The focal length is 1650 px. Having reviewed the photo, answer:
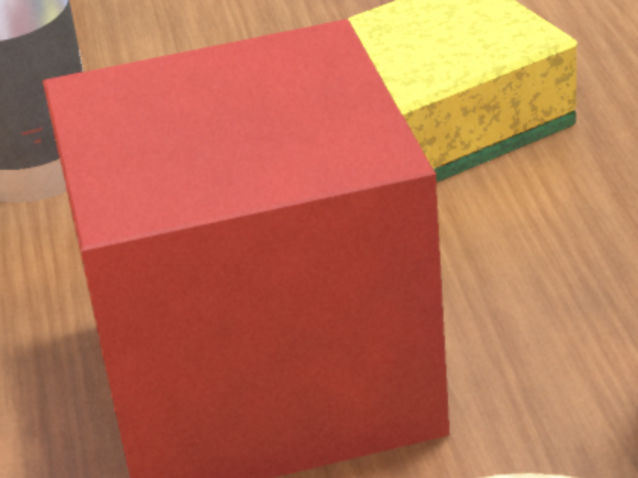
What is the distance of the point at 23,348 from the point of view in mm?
550

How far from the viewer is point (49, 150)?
1.996ft

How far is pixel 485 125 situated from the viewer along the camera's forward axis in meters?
0.602

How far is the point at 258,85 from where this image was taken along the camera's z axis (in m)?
0.483

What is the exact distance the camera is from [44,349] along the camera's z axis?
0.549m

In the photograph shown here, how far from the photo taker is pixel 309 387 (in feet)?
1.554

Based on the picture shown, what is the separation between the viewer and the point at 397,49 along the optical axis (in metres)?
0.611

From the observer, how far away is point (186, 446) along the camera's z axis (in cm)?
47.5

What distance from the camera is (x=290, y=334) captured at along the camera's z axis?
1.511 feet
